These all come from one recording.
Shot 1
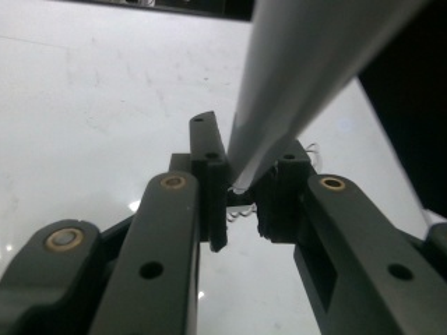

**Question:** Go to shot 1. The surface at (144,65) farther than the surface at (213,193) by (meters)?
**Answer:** ~0.078 metres

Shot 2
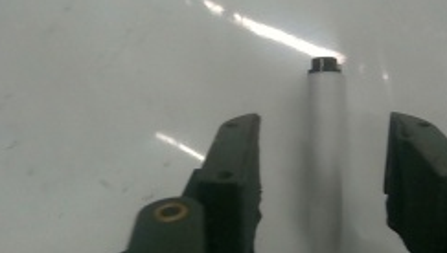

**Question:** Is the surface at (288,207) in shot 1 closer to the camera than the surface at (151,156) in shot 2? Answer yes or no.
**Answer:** Yes

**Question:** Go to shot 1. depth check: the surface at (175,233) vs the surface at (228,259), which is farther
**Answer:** The surface at (228,259)

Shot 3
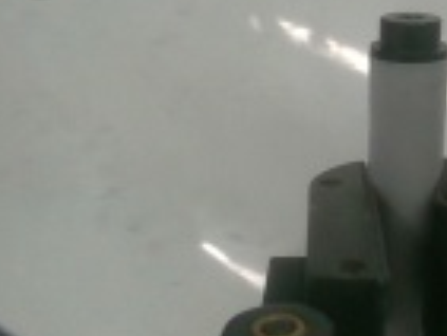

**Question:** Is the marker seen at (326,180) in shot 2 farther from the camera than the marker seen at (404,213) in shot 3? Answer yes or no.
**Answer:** Yes

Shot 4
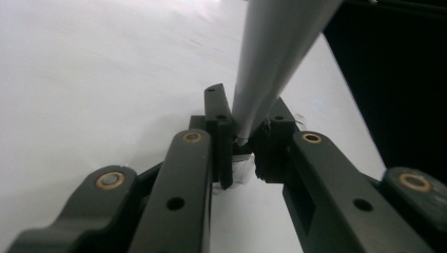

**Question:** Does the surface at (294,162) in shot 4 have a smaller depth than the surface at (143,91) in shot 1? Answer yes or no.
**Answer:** Yes

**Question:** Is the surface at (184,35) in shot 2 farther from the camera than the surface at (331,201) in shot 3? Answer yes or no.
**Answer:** Yes

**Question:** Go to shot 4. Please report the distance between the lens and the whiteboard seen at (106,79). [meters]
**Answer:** ~0.098 metres

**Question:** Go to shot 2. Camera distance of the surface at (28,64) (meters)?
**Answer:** ~0.173 metres

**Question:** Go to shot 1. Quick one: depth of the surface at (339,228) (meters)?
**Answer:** ~0.065 metres

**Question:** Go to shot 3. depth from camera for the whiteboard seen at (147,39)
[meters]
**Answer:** ~0.219 metres

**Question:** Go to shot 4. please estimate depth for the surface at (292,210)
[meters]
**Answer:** ~0.080 metres

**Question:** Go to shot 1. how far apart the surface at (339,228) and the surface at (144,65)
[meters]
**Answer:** ~0.138 metres

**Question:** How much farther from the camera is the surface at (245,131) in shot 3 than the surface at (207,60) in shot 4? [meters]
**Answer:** 0.059 metres

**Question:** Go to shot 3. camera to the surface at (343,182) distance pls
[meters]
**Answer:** ~0.101 metres

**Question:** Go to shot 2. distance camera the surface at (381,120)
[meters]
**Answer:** ~0.121 metres

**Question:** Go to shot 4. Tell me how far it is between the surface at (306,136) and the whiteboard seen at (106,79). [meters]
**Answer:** ~0.085 metres

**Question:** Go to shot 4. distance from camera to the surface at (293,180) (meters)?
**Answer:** ~0.082 metres

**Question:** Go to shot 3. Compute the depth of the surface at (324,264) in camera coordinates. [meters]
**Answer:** ~0.078 metres

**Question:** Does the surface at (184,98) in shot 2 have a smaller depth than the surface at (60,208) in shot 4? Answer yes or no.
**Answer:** No

